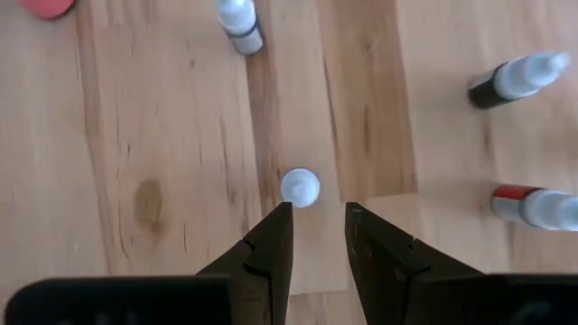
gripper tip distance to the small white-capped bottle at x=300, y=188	1.8 centimetres
